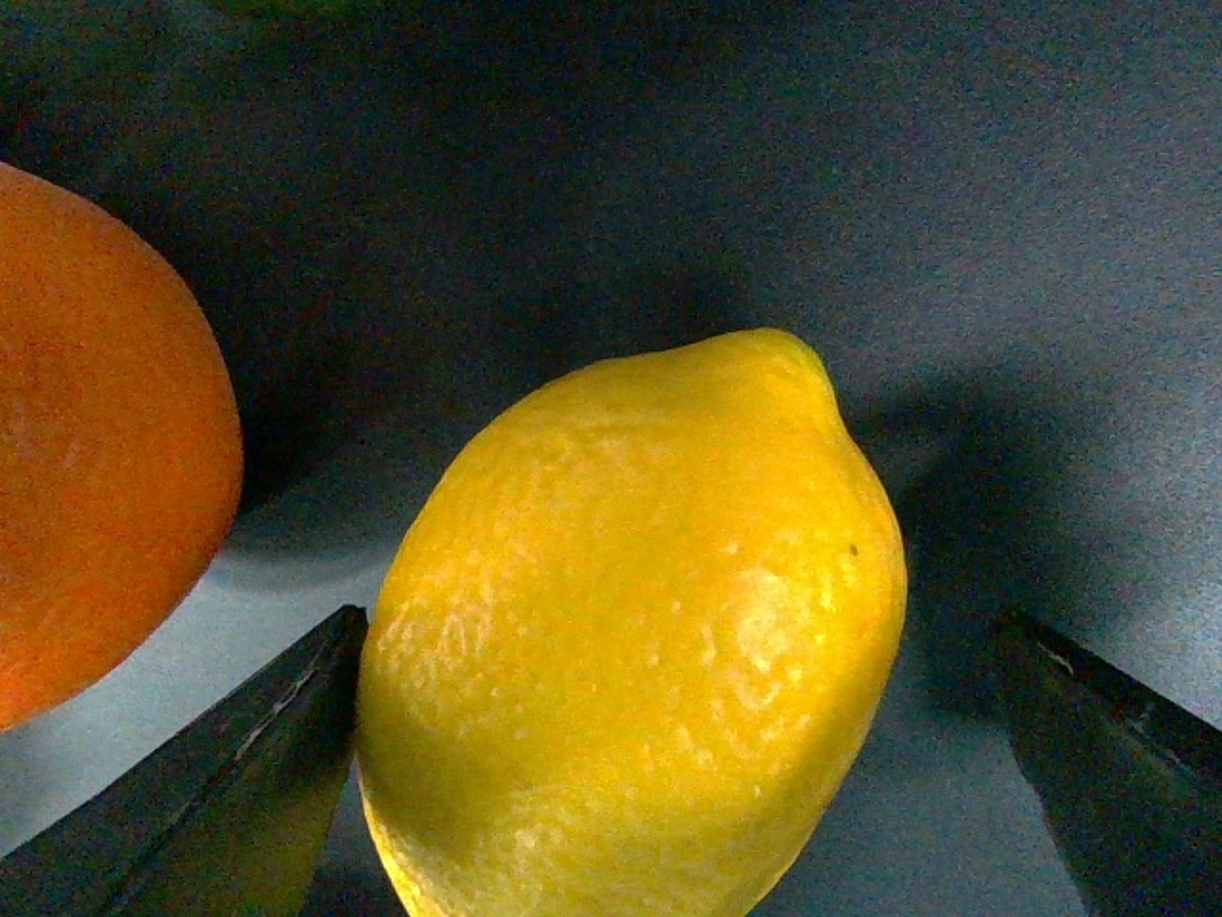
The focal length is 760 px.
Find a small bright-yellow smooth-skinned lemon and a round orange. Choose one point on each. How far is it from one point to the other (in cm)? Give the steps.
Small bright-yellow smooth-skinned lemon: at (631, 652), depth ~ 7.4 cm
Round orange: at (96, 423), depth ~ 10.1 cm
Gap across the image ~ 7.5 cm
Depth gap = 10.1 - 7.4 = 2.7 cm
Straight-line distance = sqrt(gap across the image**2 + depth gap**2) = sqrt(7.5**2 + 2.7**2) = 8.0 cm
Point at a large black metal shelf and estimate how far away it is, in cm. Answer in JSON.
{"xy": [955, 230], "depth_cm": 11.8}
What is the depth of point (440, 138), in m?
0.14
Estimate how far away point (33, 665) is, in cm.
10.0
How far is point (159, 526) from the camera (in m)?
0.11
